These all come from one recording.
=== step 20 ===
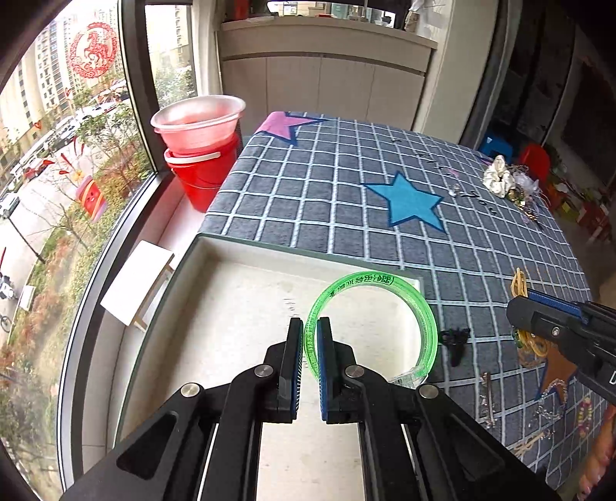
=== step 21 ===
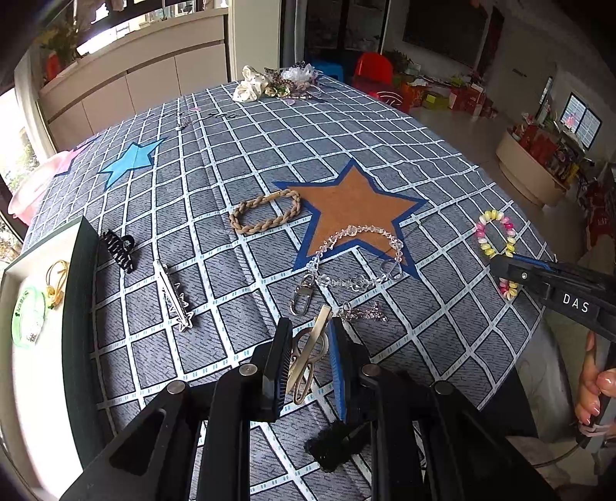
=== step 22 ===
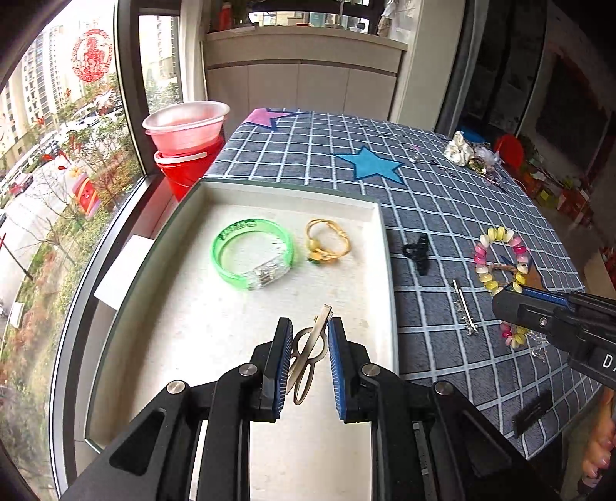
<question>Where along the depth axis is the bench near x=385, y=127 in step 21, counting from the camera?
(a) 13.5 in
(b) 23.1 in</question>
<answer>(a) 13.5 in</answer>
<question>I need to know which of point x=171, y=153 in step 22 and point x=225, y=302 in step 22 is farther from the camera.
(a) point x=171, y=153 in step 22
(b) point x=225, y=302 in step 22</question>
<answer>(a) point x=171, y=153 in step 22</answer>
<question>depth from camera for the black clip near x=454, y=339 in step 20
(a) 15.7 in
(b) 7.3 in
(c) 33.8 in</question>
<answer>(b) 7.3 in</answer>
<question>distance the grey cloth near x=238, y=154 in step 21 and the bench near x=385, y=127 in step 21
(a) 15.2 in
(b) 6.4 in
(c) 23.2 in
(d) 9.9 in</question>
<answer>(d) 9.9 in</answer>
